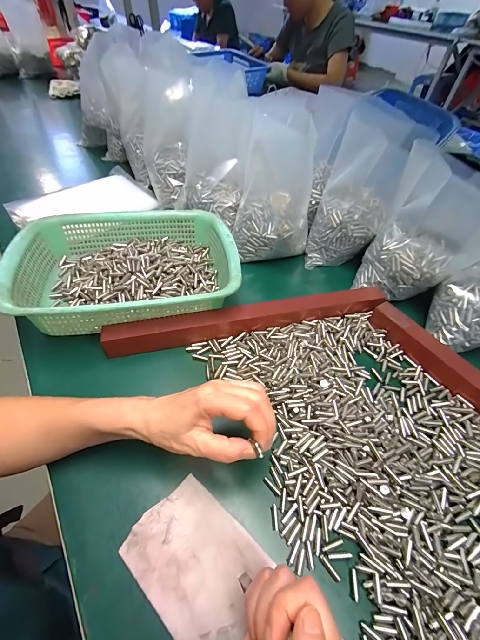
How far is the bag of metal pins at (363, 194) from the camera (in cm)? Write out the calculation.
Edges: (403, 113), (305, 267)
Actual span ≈ 30.6 cm
Span in pixels = √((403 - 305)² + (267 - 113)²) = 183 px
Focal length ≈ 300 px
Depth = focal length × actual span / span in pixels = 300 × 30.6 / 183 = 50.2 cm
